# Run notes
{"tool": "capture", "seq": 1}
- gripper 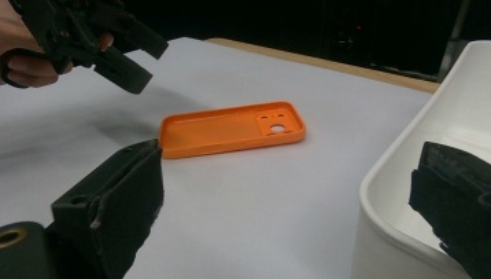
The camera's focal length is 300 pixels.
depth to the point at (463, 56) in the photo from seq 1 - 22.9 cm
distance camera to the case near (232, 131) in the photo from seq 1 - 33.0 cm
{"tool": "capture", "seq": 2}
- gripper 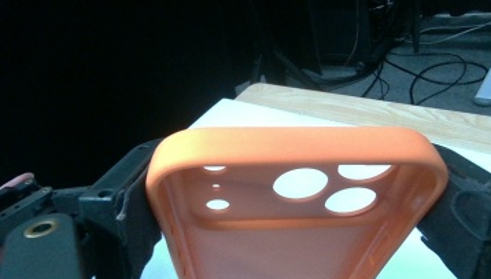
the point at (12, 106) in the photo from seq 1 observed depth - 42.0 cm
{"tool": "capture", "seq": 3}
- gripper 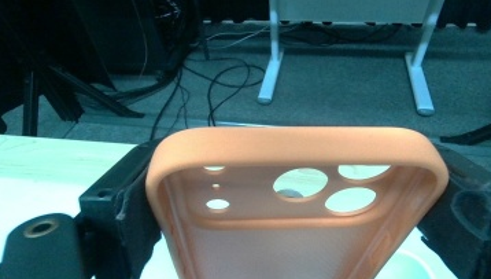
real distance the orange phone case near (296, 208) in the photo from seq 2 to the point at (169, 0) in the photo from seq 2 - 124.7 cm
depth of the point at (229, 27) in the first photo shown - 163.3 cm
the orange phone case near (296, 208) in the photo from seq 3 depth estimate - 8.5 cm
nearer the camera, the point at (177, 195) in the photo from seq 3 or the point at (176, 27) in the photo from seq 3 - the point at (177, 195) in the photo from seq 3
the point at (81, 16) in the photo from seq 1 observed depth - 25.2 cm
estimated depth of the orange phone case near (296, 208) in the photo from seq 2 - 8.4 cm
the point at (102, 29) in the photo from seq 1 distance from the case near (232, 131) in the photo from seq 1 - 16.3 cm
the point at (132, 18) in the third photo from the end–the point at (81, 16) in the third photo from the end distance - 7.5 cm
